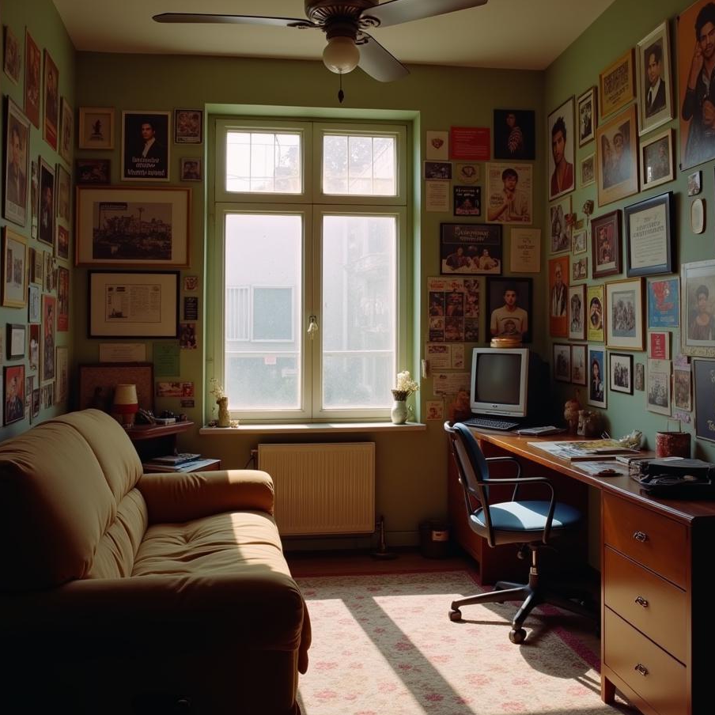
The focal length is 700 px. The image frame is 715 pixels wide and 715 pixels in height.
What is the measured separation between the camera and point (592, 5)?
11.5ft

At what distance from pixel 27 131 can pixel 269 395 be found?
6.61 feet

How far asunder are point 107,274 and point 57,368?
71 cm

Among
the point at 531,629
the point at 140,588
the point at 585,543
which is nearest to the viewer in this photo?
the point at 140,588

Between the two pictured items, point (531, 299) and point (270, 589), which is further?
point (531, 299)

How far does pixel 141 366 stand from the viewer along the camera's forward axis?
4055 millimetres

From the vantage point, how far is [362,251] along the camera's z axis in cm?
446

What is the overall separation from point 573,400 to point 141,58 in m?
3.17

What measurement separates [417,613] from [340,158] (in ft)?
9.03

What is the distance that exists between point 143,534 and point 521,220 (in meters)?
2.88

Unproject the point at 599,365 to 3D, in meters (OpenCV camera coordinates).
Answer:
(1.26, 0.04, 3.61)

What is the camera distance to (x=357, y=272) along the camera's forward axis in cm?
445

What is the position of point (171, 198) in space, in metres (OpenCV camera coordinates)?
(-1.09, -0.93, 4.09)

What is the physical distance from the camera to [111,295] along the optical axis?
4.05 meters

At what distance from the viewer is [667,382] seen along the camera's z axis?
3006 millimetres

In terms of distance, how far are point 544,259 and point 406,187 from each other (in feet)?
3.22

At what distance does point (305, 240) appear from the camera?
14.4ft

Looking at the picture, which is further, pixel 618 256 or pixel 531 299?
pixel 531 299

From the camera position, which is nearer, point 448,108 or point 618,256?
point 618,256

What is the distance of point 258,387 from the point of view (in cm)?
436

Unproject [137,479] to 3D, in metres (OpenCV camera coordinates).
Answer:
(-0.99, 0.55, 3.15)

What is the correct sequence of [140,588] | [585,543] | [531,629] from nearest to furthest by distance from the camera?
[140,588] < [531,629] < [585,543]

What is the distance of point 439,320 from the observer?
14.1 ft
